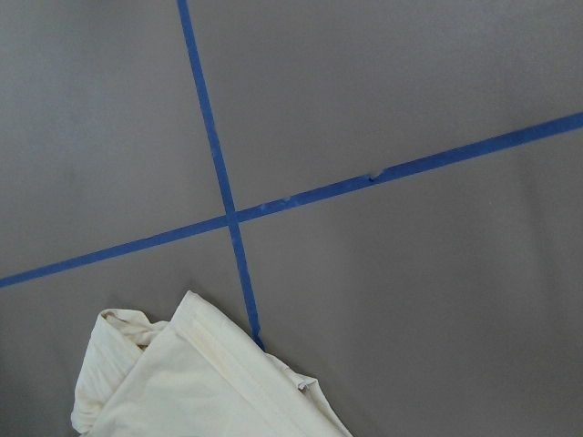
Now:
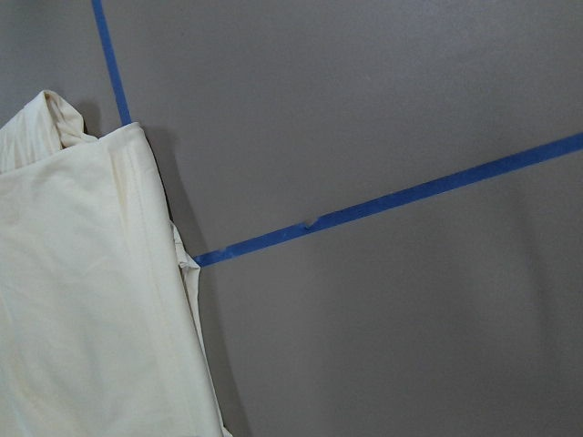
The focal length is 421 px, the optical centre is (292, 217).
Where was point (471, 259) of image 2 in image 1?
[535, 212]
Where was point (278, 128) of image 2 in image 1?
[348, 82]
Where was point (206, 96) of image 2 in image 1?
[277, 51]
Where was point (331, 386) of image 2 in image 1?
[387, 330]
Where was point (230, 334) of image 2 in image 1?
[290, 278]
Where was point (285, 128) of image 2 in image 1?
[355, 83]
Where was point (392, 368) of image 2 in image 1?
[449, 314]
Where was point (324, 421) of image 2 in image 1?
[379, 362]
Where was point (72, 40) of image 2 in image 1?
out of view
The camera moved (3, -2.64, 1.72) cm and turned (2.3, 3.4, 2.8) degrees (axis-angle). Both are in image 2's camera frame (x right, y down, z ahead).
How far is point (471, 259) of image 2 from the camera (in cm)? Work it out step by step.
Same point in image 1: (535, 212)
Lens distortion: small
With the camera's turn undone = (535, 212) rotated by (-2.3, -3.4, -2.8) degrees = (503, 218)
Shift in y = 218 - 259 = -41 px
Pixels from centre = 218 - 217 = 1 px
Depth = (focal length * move down - pixels from centre * move ahead) / shift = (421 * (-2.64) - 1 * 1.72) / (-41) = (-1111.44 - 1.72) / (-41) = -1113.16 / (-41) = 27.2 cm
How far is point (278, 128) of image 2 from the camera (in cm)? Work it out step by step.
Same point in image 1: (348, 82)
Lens distortion: small
With the camera's turn undone = (348, 82) rotated by (-2.3, -3.4, -2.8) degrees = (316, 99)
Shift in x = 316 - 278 = 38 px
Pixels from centre = 316 - 292 = 24 px
Depth = (focal length * move right - pixels from centre * move ahead) / shift = (421 * 3 - 24 * 1.72) / 38 = (1263 - 41.28) / 38 = 1221.72 / 38 = 32.2 cm
